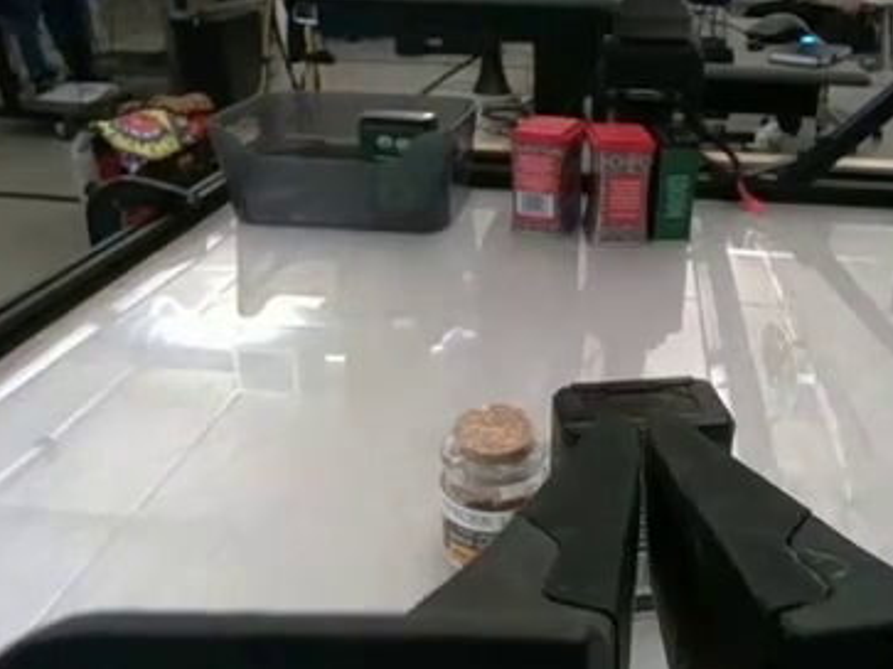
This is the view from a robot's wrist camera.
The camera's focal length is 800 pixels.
Q: In this image, is the cork-topped jar seen at x=493, y=456 less than 3.7 inches from the tips of the fingers? Return a boolean.
A: False
